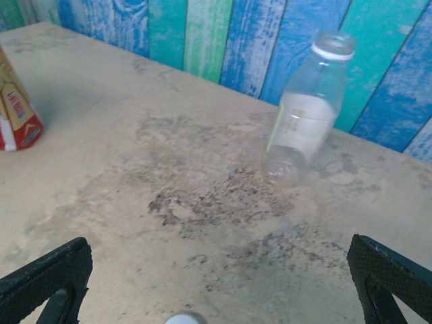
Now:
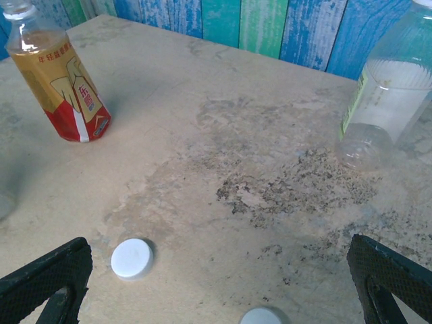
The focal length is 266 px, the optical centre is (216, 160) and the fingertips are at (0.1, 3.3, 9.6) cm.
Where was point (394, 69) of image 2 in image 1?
[305, 102]
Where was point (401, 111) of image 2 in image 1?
[312, 136]
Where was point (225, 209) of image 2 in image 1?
[156, 221]
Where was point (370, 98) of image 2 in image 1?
[289, 124]
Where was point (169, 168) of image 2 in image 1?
[103, 181]
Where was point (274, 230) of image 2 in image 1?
[201, 241]
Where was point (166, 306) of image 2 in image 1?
[86, 319]
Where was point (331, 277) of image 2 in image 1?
[249, 283]
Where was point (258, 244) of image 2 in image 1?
[185, 254]
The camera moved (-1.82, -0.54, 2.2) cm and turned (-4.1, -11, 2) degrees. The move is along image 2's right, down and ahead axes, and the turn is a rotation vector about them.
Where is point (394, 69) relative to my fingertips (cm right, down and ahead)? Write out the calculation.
In image 1: (305, 102)
Lens distortion: small, but the parallax is too slight for a reliable depth
Depth by eye ≈ 23.8 cm
Right of the camera ≈ 16.2 cm
Down from the camera ≈ -8.2 cm
From the fingertips = (right, down, depth) - fingertips = (16.2, -8.2, 23.8) - (0.1, 3.3, 9.6) = (16.1, -11.5, 14.2) cm
Is that point where the fingertips would close? no
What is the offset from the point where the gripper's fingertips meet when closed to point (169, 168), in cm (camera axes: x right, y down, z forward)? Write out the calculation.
In image 1: (103, 181)
Lens distortion: small
Without the rotation = (103, 181) rotated by (4.1, 11, -2) degrees = (160, 164)
Shift in x = 160 - 169 = -9 px, too small to triangulate
Depth by eye ≈ 34.7 cm
Right of the camera = (x - centre x) · depth / focal length = (169 - 216) · 34.7 / 266 = -6.1 cm
Down from the camera = (y - centre y) · depth / focal length = (168 - 160) · 34.7 / 266 = 1.0 cm
From the fingertips = (right, down, depth) - fingertips = (-6.1, 1.0, 34.7) - (0.1, 3.3, 9.6) = (-6.2, -2.3, 25.1) cm
Is that point where the fingertips would close? no
